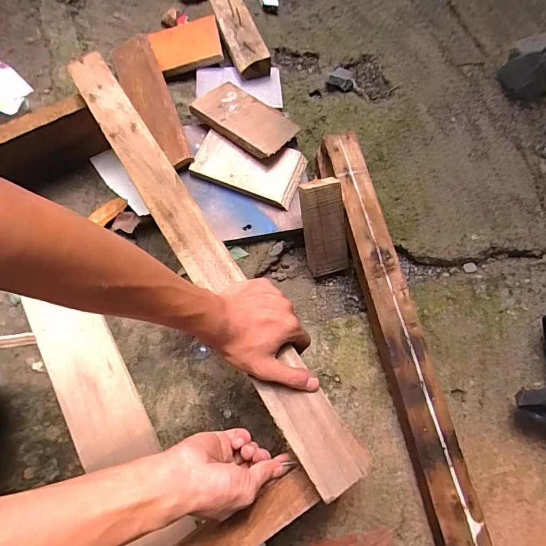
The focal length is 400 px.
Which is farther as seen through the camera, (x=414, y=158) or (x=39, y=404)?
(x=414, y=158)

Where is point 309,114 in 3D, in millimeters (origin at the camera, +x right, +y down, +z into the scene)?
(74, -324, 821)

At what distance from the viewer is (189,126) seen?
774 mm

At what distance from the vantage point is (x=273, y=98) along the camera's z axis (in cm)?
80.4

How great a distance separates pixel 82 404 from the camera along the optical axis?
58.9 cm

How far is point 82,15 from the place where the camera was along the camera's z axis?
2.953ft

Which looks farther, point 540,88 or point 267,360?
point 540,88

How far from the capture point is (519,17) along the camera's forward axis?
95.3 centimetres

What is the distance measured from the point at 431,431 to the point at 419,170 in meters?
0.47

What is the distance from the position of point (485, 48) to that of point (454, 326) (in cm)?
66.6

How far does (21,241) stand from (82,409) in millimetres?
443

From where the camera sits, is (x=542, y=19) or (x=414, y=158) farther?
(x=542, y=19)

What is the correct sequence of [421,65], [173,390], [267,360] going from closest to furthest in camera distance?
1. [267,360]
2. [173,390]
3. [421,65]

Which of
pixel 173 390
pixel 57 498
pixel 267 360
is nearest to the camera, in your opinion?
pixel 57 498

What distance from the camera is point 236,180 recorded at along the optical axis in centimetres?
70.4

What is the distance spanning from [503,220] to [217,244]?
549 mm

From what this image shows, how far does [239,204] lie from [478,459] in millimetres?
536

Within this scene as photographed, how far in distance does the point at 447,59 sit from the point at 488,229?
0.43 m

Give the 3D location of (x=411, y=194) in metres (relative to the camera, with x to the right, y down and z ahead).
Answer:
(0.261, -0.148, 0.756)

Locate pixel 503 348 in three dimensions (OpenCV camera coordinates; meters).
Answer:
(0.364, 0.118, 0.634)

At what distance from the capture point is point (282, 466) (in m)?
0.43

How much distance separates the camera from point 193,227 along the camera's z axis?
511 mm

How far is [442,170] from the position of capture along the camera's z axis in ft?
2.54
